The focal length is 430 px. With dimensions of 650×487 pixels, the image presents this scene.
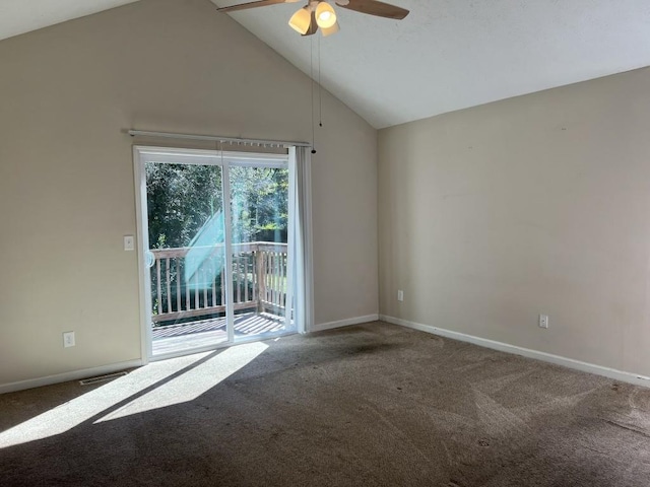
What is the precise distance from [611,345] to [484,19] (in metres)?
2.75

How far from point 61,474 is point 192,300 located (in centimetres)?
221

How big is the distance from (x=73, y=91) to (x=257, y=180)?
1872 mm

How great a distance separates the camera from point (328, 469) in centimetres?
231

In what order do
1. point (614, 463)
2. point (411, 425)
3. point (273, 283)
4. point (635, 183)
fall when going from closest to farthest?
1. point (614, 463)
2. point (411, 425)
3. point (635, 183)
4. point (273, 283)

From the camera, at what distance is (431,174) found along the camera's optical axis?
16.0 feet

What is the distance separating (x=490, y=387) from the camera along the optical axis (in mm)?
3346

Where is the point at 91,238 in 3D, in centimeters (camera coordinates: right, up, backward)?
(-202, 4, -373)

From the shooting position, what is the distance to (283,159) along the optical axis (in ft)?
16.0

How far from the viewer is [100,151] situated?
12.3 feet

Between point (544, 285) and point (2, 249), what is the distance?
14.9 ft

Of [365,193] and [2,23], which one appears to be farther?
[365,193]

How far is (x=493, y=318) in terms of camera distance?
431cm

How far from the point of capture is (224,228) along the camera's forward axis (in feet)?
14.8

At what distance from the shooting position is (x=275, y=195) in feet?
16.1

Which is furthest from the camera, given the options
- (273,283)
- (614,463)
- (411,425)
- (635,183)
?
(273,283)

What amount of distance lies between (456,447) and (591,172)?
2.50 metres

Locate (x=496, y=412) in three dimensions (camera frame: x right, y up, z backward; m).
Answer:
(1.16, -1.15, -2.92)

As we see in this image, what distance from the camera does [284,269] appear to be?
4992 mm

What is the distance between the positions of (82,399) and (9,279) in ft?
3.67

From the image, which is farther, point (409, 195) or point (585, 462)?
point (409, 195)

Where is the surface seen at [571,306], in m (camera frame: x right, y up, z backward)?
(2.12, -0.55, -3.70)
